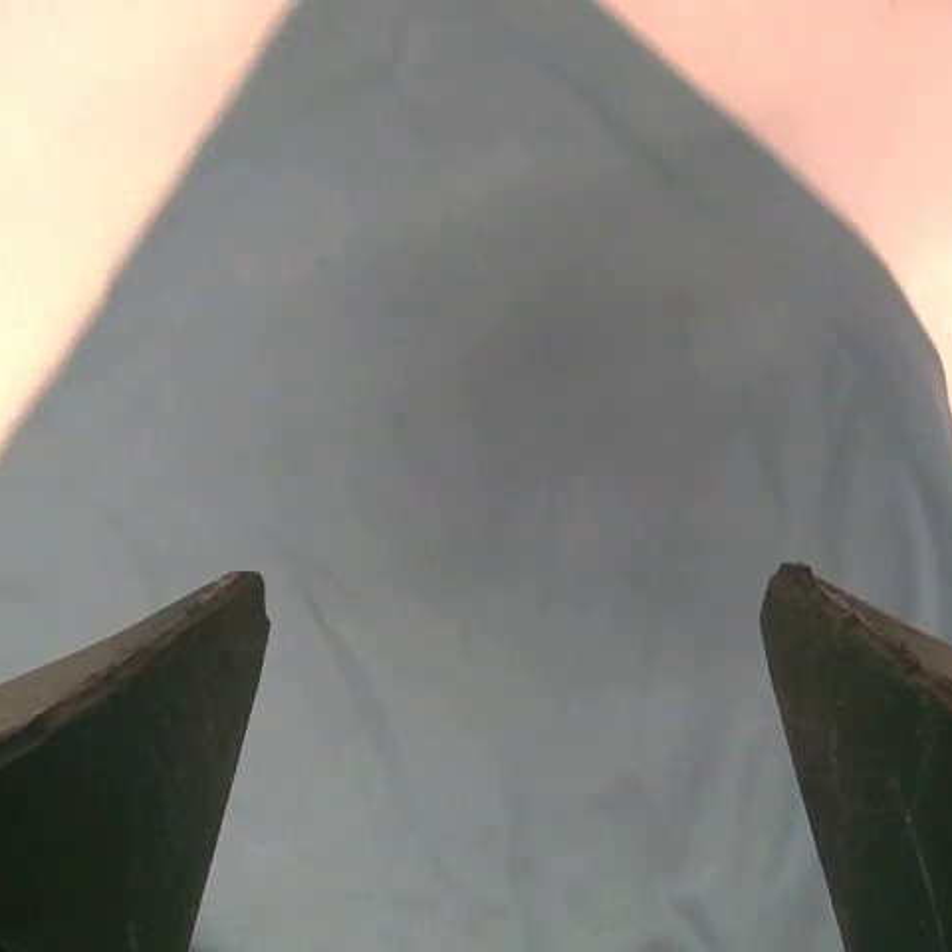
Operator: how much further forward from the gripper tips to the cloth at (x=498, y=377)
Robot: approx. 0.12 meters
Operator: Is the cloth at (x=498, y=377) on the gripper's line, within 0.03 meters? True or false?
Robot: false
